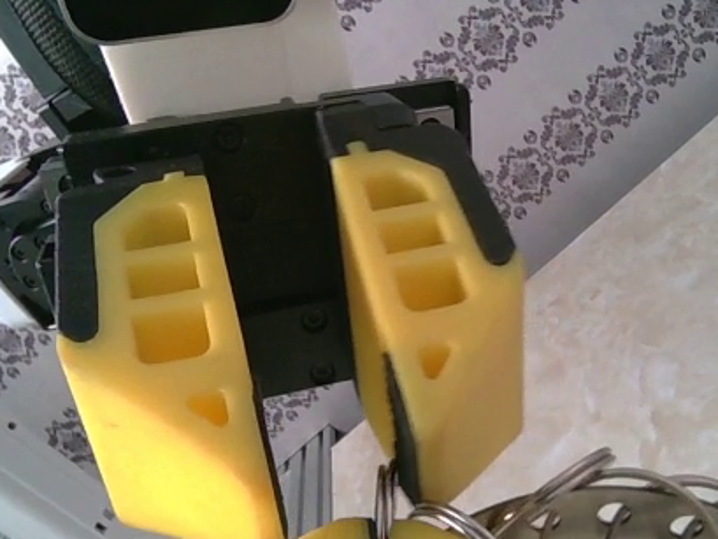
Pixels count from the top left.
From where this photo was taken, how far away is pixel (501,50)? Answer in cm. 69.4 centimeters, roughly.
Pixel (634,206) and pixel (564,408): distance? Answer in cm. About 24.1 centimeters.
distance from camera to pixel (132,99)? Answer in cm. Its depth is about 15.2 centimeters.
